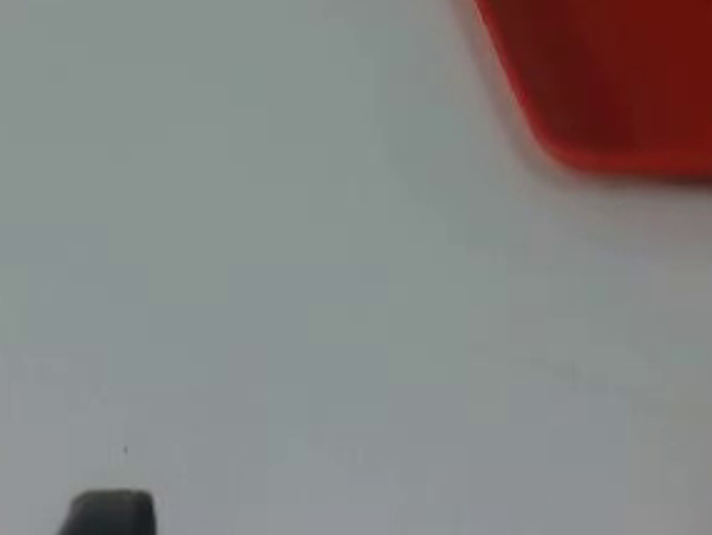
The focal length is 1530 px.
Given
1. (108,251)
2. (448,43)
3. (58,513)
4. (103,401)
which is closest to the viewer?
(58,513)

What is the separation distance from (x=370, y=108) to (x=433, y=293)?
3.08 inches

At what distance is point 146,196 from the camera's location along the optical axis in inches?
19.52

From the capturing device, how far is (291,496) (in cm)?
43.4

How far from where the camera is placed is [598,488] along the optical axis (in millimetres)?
439

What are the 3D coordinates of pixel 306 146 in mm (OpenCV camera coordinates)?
(-16, -40, 510)

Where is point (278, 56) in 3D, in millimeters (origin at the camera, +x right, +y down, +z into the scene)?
(-27, -74, 534)

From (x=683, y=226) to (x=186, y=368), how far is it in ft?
0.533

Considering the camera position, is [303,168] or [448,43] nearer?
[303,168]

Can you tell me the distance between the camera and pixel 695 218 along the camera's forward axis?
1.627ft

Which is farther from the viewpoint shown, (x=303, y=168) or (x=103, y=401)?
(x=303, y=168)

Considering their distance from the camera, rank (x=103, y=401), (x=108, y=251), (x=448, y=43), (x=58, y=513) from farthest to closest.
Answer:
(x=448, y=43) > (x=108, y=251) > (x=103, y=401) > (x=58, y=513)

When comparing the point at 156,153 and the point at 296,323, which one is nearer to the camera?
the point at 296,323

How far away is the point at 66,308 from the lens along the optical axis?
0.469 meters

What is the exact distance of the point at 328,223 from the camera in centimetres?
49.1

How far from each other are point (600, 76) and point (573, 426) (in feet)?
0.451

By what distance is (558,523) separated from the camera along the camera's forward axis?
0.433m

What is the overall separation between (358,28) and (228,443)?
0.566ft

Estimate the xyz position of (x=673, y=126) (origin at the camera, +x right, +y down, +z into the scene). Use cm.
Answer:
(10.4, -4.7, 51.8)

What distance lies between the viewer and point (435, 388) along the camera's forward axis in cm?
45.7

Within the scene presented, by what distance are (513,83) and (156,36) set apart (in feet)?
0.419

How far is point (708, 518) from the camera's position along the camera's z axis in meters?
0.435

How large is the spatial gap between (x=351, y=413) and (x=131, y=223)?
0.098 meters
